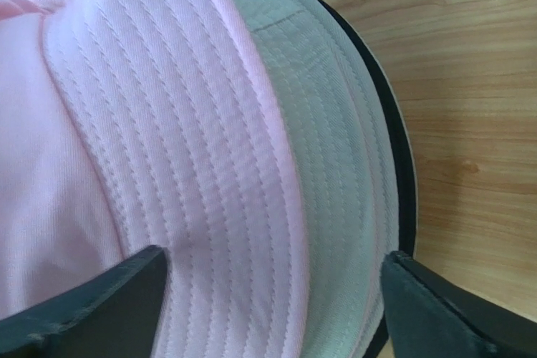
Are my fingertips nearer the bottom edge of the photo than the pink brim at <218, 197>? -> Yep.
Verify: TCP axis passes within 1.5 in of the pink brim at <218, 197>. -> Yep.
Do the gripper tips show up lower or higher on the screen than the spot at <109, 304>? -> Higher.
